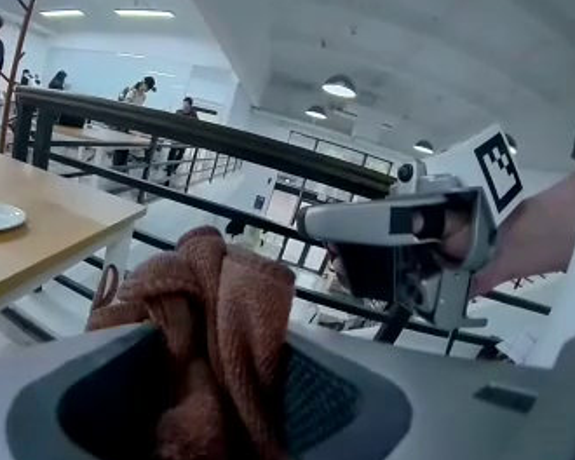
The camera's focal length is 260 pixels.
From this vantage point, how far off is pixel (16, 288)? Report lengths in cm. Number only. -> 22.4
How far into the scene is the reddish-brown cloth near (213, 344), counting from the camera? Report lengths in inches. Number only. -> 3.6
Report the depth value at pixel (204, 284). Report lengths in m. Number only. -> 0.094
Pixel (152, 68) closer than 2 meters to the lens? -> No.
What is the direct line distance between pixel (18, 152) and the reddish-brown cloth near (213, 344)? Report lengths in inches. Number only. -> 46.2
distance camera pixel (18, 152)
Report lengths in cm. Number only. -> 63.6
